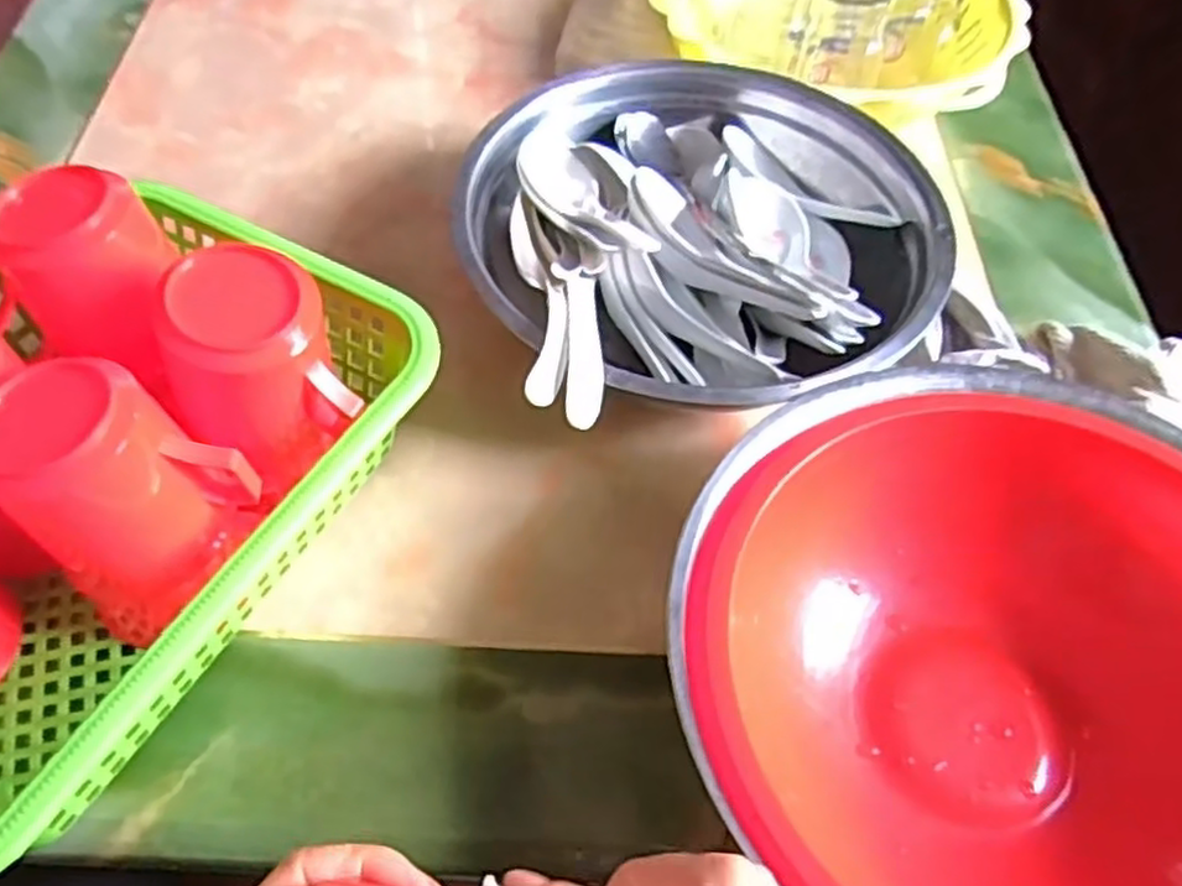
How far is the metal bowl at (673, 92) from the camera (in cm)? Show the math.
Edges: (450, 233), (954, 233)
True span ≈ 28.5 cm
Span in the image = 954 - 450 = 504 px
Focal length ≈ 870 px
Depth = focal length * true span / span in the image = 870 * 28.5 / 504 = 49.2 cm
